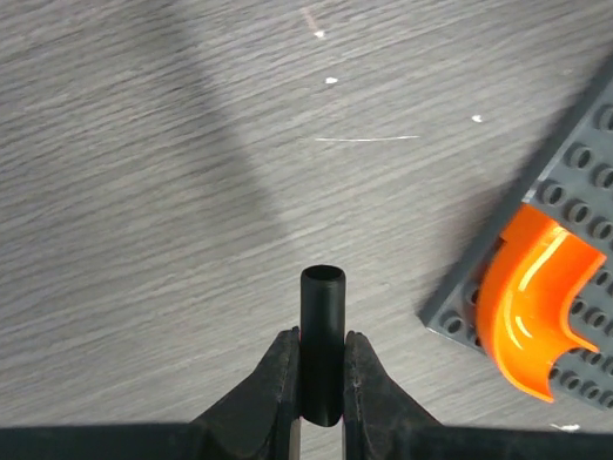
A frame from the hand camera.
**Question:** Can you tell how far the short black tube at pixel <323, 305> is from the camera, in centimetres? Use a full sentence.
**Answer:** Along the camera's viewing axis, the short black tube at pixel <323, 305> is 11.9 centimetres out.

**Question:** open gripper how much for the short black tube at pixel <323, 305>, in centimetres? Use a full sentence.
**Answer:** The short black tube at pixel <323, 305> has a width of 1.1 centimetres.

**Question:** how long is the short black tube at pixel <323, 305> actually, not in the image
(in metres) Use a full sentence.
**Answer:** Based on the photo, the length of the short black tube at pixel <323, 305> is estimated at 0.041 metres.

